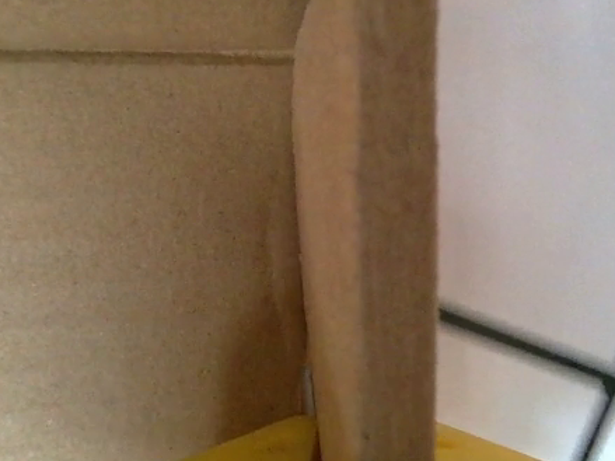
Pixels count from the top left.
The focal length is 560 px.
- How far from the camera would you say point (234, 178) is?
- 8.7 cm
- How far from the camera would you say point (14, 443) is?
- 8.7 cm
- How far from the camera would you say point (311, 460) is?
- 7.4 cm
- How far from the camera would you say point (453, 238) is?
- 9.6 cm
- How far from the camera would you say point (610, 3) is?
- 9.6 cm
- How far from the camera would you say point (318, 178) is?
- 6.6 cm
